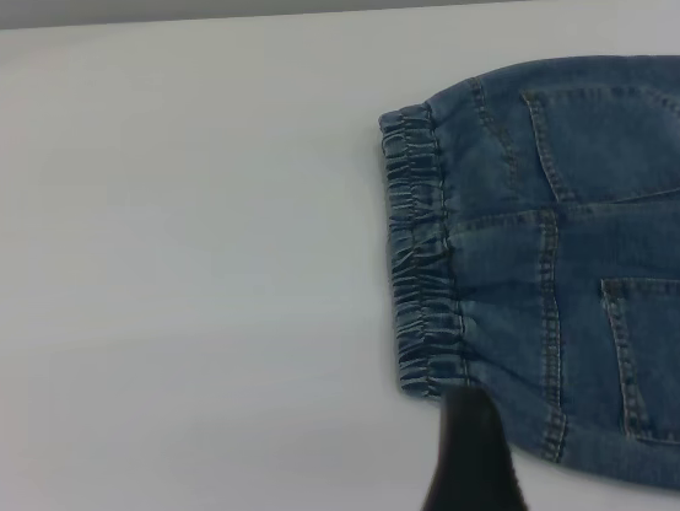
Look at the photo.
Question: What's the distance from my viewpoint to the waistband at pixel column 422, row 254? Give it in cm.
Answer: 50.6

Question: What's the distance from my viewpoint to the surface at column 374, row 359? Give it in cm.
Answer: 48.1

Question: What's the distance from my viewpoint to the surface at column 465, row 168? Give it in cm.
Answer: 55.6

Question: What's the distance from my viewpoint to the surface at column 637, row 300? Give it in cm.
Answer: 49.3

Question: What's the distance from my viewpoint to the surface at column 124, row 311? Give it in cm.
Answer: 50.9

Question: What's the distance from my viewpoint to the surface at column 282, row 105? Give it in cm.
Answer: 63.0

